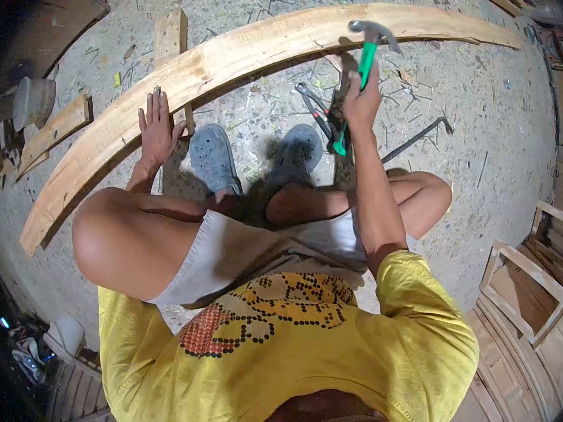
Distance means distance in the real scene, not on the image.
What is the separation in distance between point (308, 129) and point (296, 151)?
6.8 centimetres

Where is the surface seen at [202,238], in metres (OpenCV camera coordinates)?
(-0.118, 0.041, 0.305)

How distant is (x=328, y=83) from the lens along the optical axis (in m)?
0.53

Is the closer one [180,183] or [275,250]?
[275,250]

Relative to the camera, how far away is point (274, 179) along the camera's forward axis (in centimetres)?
55.9

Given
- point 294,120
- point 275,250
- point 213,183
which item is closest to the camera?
point 275,250

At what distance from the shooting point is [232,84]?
0.51m

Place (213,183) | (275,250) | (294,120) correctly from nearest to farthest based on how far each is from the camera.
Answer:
(275,250)
(213,183)
(294,120)

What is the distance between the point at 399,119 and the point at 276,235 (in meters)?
0.53

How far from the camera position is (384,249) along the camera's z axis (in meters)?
0.34

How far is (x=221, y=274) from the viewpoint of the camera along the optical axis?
1.067 feet

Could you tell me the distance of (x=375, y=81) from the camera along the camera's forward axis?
349 mm

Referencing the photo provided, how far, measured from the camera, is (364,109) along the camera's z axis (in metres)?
0.36

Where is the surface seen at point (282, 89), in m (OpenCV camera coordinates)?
(-0.002, -0.338, 0.531)

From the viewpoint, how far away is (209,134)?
509 millimetres

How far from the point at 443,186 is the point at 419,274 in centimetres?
30.4

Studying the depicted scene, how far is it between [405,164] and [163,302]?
2.488ft

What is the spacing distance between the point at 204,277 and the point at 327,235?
0.28m

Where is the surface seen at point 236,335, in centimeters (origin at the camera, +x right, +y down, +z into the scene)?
(-5.4, 14.3, 21.6)

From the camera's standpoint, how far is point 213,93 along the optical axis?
0.51 metres

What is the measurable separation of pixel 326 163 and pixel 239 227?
1.179 feet
